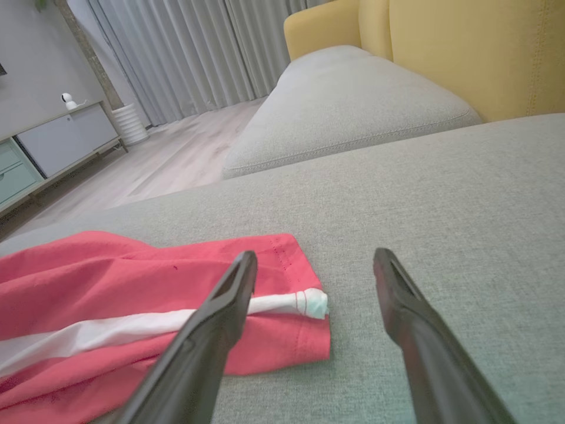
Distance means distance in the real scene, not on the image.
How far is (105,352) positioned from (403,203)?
9.50 inches

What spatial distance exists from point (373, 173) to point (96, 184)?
96.33 inches

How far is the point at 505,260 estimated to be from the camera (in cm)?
16.5

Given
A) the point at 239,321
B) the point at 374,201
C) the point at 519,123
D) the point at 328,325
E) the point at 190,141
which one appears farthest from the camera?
the point at 190,141

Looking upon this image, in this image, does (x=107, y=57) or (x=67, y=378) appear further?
(x=107, y=57)

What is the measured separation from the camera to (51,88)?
2661 millimetres

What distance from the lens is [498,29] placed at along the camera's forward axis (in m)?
0.472

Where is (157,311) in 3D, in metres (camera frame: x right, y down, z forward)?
(-0.083, 0.067, 0.197)

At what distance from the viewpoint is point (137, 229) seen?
1.178 feet

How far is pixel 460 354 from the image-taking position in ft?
0.192

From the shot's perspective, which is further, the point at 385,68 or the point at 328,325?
the point at 385,68

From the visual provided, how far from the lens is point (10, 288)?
212 millimetres

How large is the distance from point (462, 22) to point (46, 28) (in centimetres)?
344.6

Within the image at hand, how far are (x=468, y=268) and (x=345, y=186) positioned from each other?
15.0 centimetres

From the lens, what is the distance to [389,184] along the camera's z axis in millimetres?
278

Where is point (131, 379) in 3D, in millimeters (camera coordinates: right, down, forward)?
(-89, 99, 170)

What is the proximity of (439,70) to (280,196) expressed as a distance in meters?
0.710

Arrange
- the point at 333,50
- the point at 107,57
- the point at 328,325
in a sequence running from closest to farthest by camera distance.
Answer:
the point at 328,325 < the point at 333,50 < the point at 107,57

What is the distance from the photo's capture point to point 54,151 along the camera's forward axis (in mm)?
2236

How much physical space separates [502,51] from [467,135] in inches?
10.36

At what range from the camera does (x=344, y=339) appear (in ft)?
0.514

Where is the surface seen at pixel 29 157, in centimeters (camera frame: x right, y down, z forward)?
(-167.4, -35.8, 206.4)

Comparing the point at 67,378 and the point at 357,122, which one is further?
the point at 357,122
